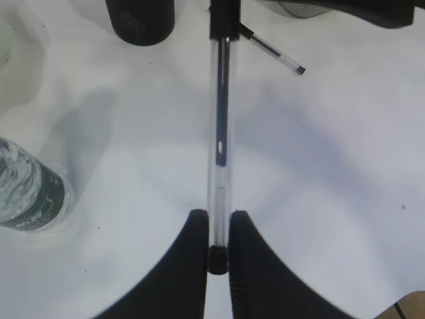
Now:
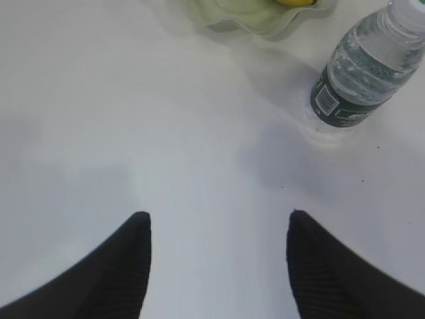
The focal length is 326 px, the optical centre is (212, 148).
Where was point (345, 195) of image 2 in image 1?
[68, 295]
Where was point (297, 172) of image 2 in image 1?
[12, 287]
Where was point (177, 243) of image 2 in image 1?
out of view
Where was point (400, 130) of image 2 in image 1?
[119, 201]
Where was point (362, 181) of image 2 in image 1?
[86, 271]
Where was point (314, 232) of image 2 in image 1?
on the gripper
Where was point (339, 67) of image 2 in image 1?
out of view
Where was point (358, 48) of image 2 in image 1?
out of view
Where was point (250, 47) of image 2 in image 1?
out of view
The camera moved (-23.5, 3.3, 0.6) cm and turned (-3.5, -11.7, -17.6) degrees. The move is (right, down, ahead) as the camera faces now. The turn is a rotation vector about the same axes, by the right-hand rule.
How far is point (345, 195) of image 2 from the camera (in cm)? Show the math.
Same point in image 1: (68, 295)
Lens distortion: small
Without the rotation = (68, 295) rotated by (3.5, 11.7, 17.6) degrees = (113, 226)
Parallax in x = 113 − 345 = -232 px
Pixels from centre = 113 − 212 = -99 px
Depth = (focal length × move right − pixels from centre × move ahead) / parallax = (326 × (-23.5) − (-99) × 0.6) / (-232) = (-7661 − (-59.4)) / (-232) = -7601.6 / (-232) = 32.8 cm
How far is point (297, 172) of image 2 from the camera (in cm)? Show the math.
Same point in image 1: (12, 287)
Lens distortion: small
Without the rotation = (12, 287) rotated by (3.5, 11.7, 17.6) degrees = (71, 202)
Parallax in x = 71 − 297 = -226 px
Pixels from centre = 71 − 212 = -141 px
Depth = (focal length × move right − pixels from centre × move ahead) / parallax = (326 × (-23.5) − (-141) × 0.6) / (-226) = (-7661 − (-84.6)) / (-226) = -7576.4 / (-226) = 33.5 cm
